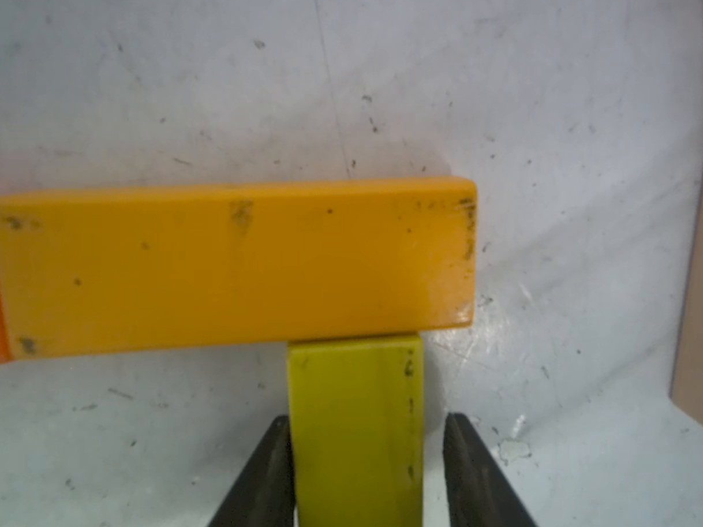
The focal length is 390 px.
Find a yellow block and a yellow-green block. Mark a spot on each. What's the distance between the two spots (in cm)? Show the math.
Yellow block: pixel (232, 264), depth ≈ 7.5 cm
Yellow-green block: pixel (355, 432), depth ≈ 8.2 cm
Offset across the image ≈ 4.1 cm
Depth offset = 8.2 − 7.5 = 0.7 cm
Total distance = √(offset across the image² + depth offset²) = √(4.1² + 0.7²) = 4.2 cm
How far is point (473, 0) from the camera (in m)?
0.081
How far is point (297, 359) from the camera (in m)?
0.079
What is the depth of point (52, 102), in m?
0.076
